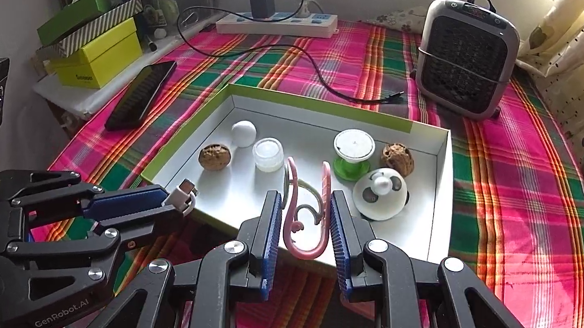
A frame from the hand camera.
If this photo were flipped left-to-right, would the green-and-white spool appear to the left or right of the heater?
right
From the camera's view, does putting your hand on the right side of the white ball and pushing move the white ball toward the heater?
no
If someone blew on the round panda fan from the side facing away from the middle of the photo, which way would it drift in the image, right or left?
left
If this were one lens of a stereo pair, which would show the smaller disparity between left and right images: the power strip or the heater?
the power strip
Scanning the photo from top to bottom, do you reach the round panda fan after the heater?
yes
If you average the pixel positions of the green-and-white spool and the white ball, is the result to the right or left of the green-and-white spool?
left
